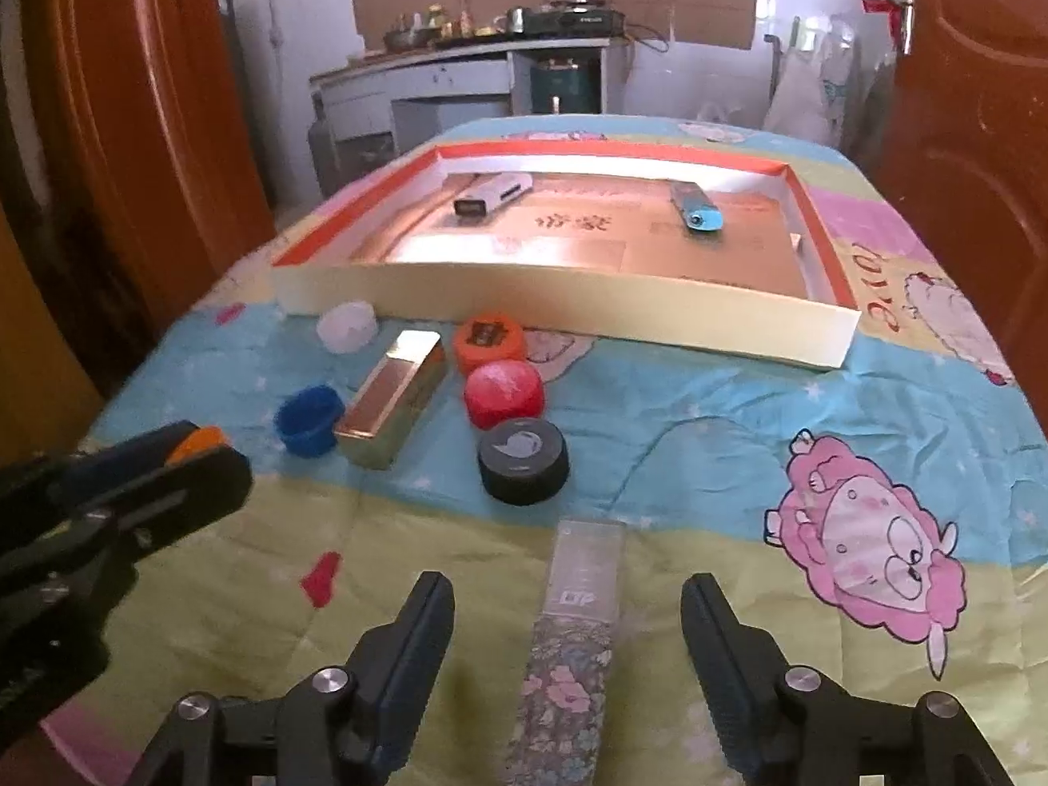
<question>Distance between the pastel cartoon cloth seen at column 915, row 464 and the black cap seen at column 524, row 467 please
Give it in meters.</question>
<answer>~0.151 m.</answer>
<question>Distance between the orange cap seen at column 489, row 337 and the gold bar seen at column 387, row 406 please
Give it in meters.</question>
<answer>~0.053 m.</answer>
<question>Distance between the blue cap seen at column 307, row 416 and the white cap seen at column 347, row 326 please
Give it in meters.</question>
<answer>~0.058 m.</answer>
